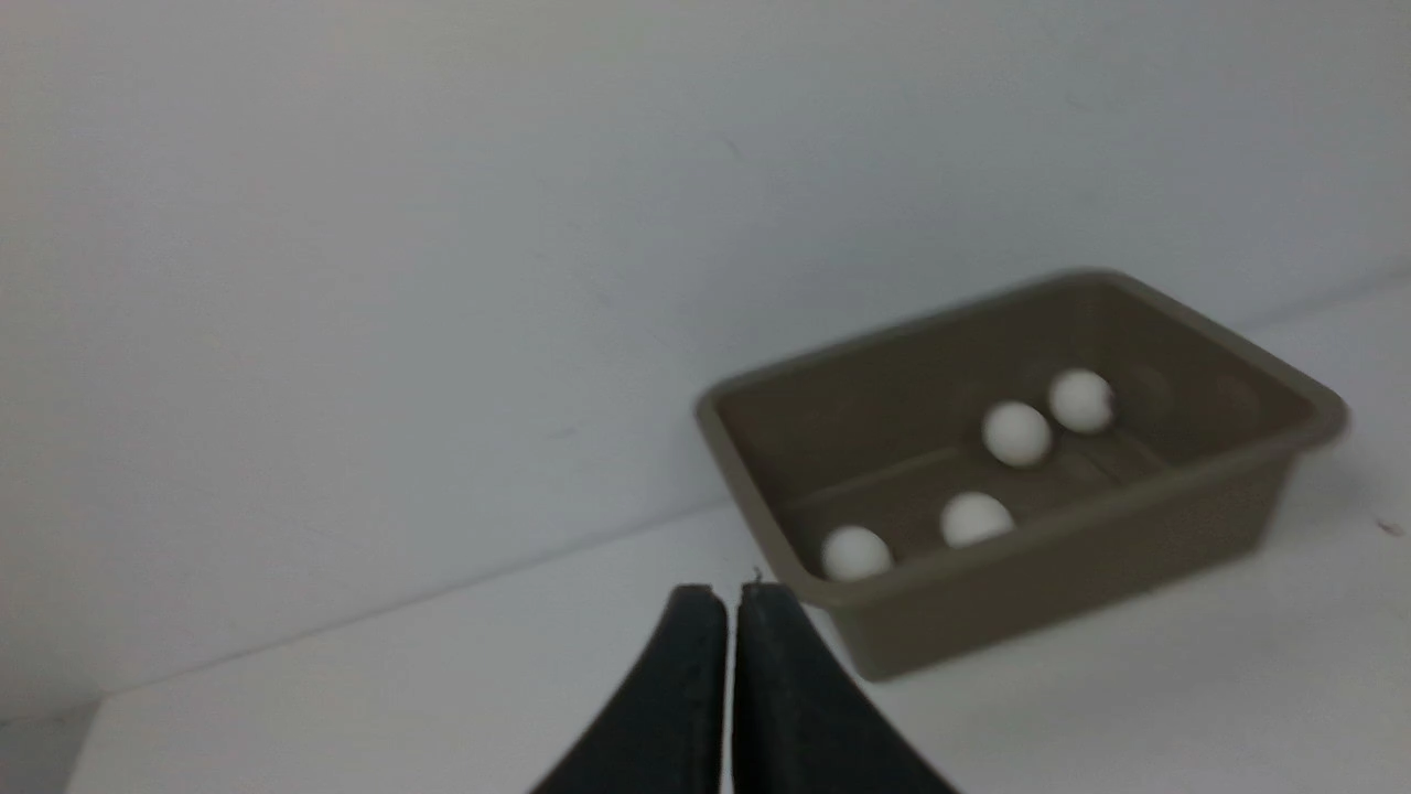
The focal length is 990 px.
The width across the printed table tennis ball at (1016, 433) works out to 4 centimeters.
